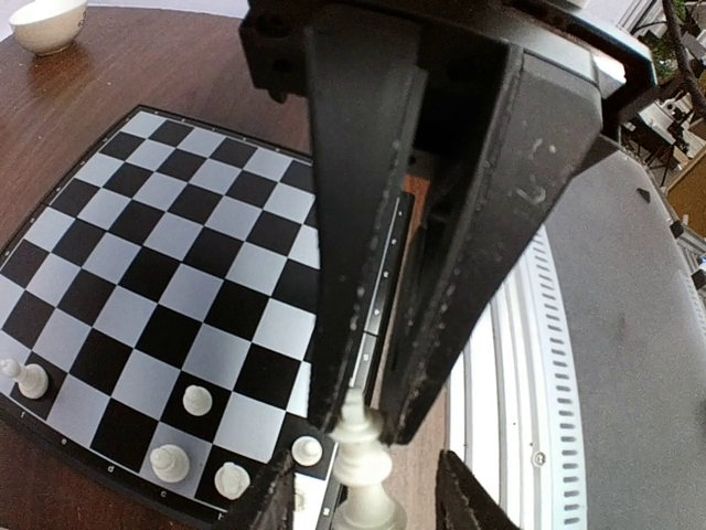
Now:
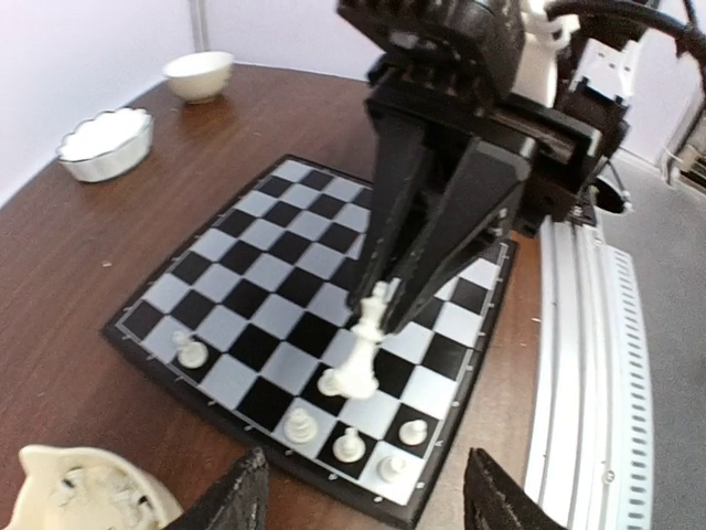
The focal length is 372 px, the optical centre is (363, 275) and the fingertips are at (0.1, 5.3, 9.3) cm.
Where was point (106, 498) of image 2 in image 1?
out of view
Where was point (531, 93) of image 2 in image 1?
out of view
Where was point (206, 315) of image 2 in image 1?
[44, 324]
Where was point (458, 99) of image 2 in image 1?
out of view
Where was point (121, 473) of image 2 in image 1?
out of view
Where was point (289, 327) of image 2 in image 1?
[141, 329]
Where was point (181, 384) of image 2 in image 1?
[27, 421]
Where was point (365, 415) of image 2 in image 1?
[246, 434]
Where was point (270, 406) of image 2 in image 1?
[132, 438]
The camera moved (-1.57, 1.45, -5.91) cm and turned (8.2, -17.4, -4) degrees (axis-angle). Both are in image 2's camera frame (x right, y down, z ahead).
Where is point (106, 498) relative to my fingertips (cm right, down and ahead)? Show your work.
Same point in image 1: out of view, so can't triangulate
Estimated depth ≈ 17.9 cm
Right of the camera ≈ -17.4 cm
Down from the camera ≈ 15.0 cm
Offset = (right, down, depth) - fingertips = (-17.4, 15.0, 17.9) - (0.1, 5.3, 9.3) = (-17.5, 9.7, 8.6) cm
Would closing now pinch that exact spot? no
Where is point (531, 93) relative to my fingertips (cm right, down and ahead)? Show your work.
Same point in image 1: out of view, so can't triangulate
Estimated depth ≈ 11.5 cm
Right of the camera ≈ 6.1 cm
Down from the camera ≈ -6.7 cm
Offset = (right, down, depth) - fingertips = (6.1, -6.7, 11.5) - (0.1, 5.3, 9.3) = (6.0, -12.0, 2.2) cm
Would closing now pinch that exact spot? no
